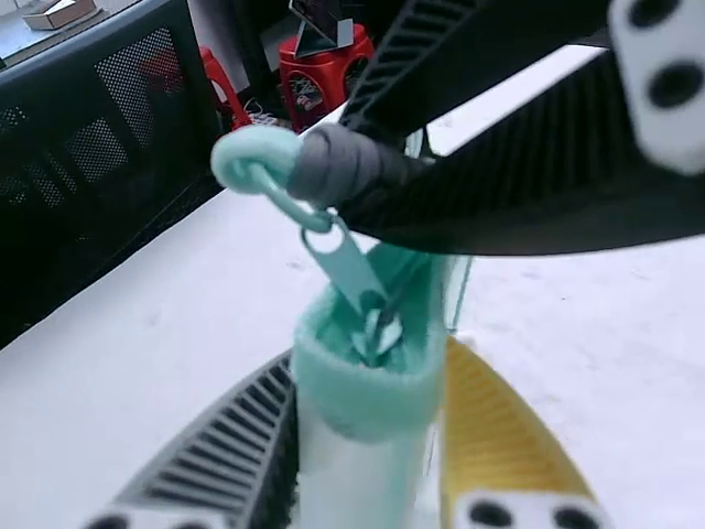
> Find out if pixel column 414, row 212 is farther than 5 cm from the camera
yep
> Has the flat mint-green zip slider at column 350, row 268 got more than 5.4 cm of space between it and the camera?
yep
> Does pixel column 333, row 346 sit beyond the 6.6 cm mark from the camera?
yep
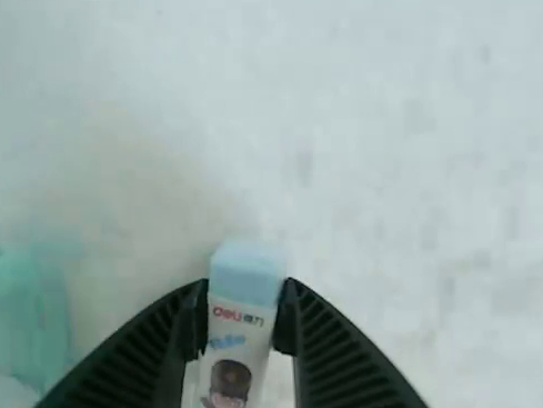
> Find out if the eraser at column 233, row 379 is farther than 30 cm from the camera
nope
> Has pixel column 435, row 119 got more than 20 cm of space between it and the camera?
nope
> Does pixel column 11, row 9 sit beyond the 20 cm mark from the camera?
nope
